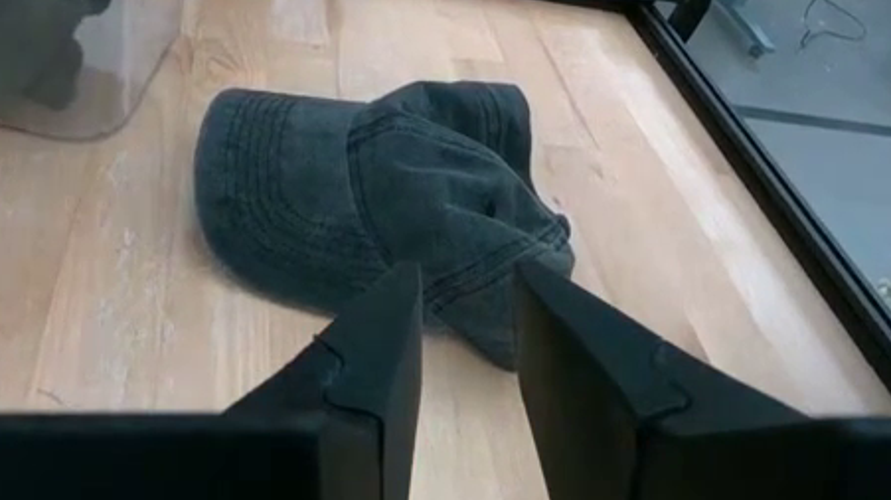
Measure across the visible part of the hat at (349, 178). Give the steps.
Actual size ≈ 19.3 cm
Edges: (201, 133), (568, 245)
Size in the image = sqrt((568 - 201)^2 + (245 - 133)^2) = 384 px
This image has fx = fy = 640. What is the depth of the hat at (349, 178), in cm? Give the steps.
Distance from the camera = focal length * actual size / size in the image = 640 * 19.3 / 384 = 32.2 cm
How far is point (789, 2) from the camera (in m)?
3.184
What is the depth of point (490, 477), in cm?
26.9
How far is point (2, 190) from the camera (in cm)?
30.8
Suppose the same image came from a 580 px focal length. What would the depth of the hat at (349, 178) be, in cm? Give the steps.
Distance from the camera = focal length * actual size / size in the image = 580 * 19.3 / 384 = 29.2 cm
